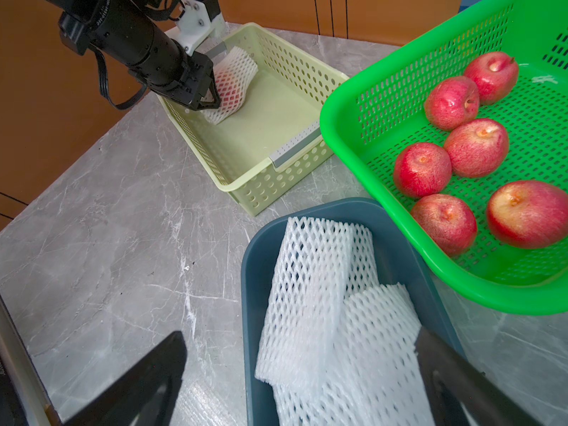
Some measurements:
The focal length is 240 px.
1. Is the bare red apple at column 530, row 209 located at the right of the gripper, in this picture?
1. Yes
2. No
1
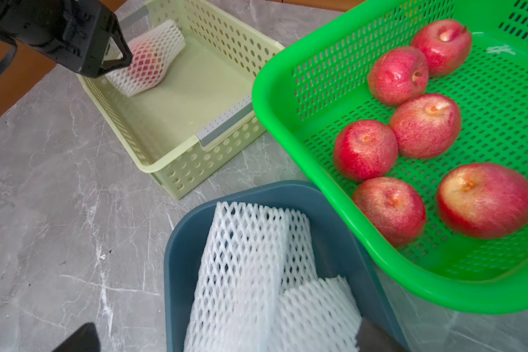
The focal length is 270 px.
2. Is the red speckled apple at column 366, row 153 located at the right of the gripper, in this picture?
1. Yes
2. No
1
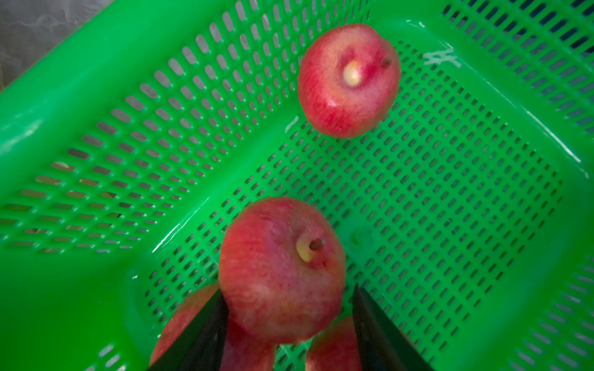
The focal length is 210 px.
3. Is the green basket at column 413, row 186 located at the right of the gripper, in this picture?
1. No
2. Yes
2
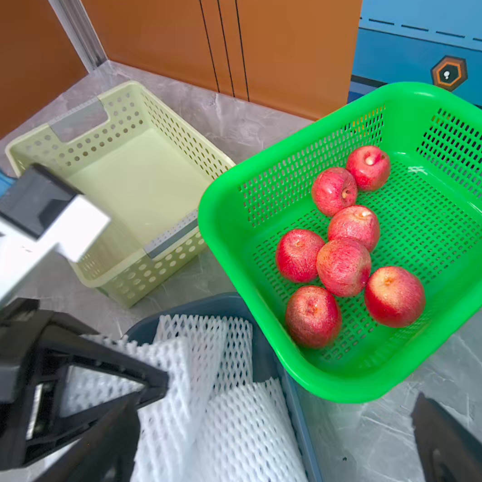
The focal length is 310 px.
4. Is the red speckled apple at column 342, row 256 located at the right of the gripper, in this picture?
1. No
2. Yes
2
